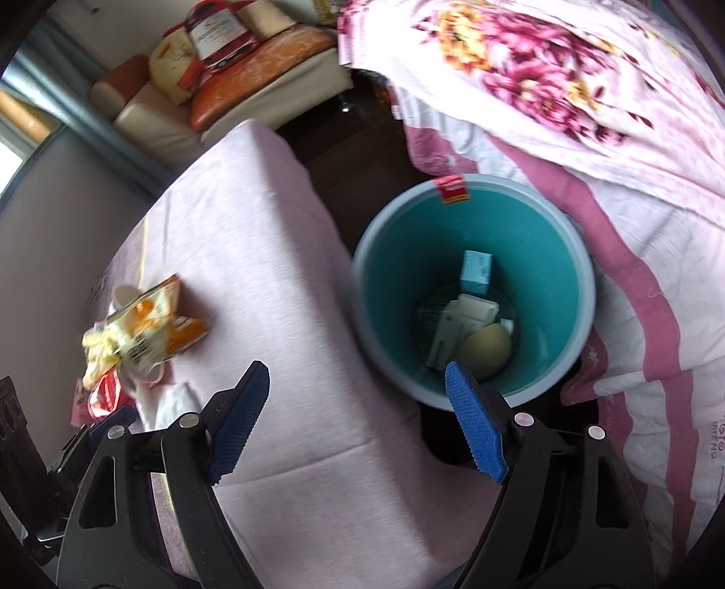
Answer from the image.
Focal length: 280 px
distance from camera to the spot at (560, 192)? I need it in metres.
Looks like 0.243 m.
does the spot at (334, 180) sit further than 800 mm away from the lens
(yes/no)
yes
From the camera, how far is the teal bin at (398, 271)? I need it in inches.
13.2 in from the camera.
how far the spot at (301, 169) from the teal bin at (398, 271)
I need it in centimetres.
Looks like 28.9 cm.
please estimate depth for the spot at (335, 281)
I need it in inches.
Estimated at 10.8 in.
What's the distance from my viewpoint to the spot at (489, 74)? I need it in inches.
It's roughly 8.3 in from the lens.
